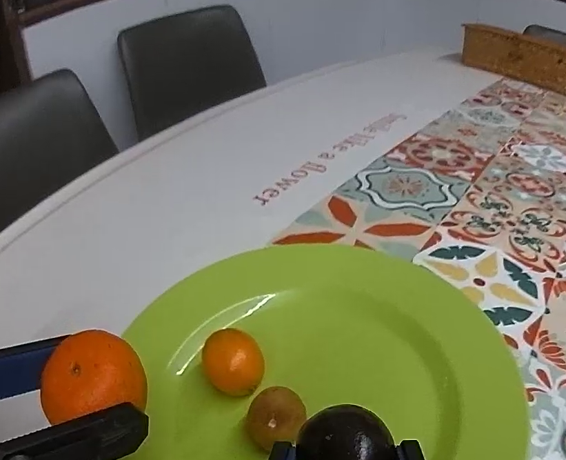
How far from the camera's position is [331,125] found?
0.51m

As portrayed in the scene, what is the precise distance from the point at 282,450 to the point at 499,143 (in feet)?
1.53

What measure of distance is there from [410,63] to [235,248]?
685 millimetres

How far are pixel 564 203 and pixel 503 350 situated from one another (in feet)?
0.79

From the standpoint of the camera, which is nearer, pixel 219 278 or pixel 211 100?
pixel 219 278

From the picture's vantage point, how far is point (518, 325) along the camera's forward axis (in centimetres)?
22.7

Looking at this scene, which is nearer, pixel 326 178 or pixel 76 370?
pixel 76 370

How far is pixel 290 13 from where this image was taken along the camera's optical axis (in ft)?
4.29

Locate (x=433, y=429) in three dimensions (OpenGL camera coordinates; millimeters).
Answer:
(70, -91, -172)

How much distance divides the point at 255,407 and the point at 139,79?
918mm

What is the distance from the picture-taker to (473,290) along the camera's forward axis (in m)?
0.26

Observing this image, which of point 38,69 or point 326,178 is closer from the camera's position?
point 326,178

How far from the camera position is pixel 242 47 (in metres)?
1.08

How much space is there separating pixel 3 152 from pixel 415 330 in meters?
0.80

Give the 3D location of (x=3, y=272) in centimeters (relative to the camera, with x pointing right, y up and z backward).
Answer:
(-26.9, -2.1, -34.4)

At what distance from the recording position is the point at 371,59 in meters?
0.84

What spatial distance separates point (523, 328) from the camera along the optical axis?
22.5 centimetres

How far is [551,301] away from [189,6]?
1116 millimetres

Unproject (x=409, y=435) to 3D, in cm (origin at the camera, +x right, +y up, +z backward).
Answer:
(5.7, -9.3, -17.1)

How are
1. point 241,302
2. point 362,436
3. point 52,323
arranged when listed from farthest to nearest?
1. point 52,323
2. point 241,302
3. point 362,436

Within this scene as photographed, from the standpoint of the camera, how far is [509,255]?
0.28 metres

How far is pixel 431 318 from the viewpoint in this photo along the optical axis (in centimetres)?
21.9

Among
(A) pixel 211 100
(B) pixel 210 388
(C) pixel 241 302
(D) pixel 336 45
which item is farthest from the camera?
(D) pixel 336 45
